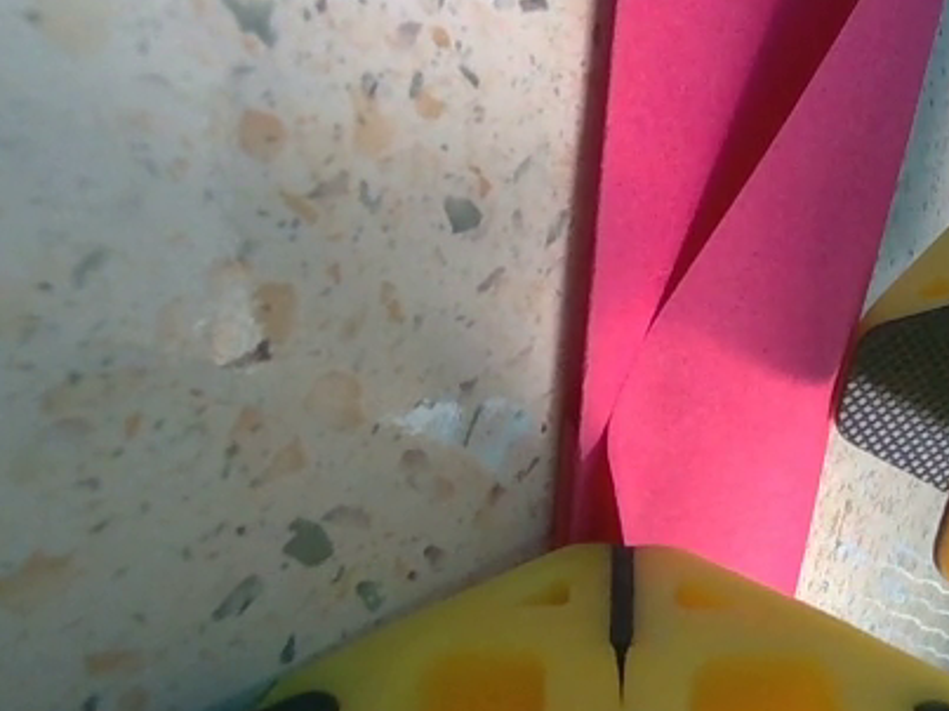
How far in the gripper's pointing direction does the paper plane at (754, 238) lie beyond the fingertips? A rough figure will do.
Around 3 cm to go.
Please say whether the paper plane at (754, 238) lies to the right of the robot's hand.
Yes
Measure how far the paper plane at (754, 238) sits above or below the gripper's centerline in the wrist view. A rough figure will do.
Offset is 3 cm up.
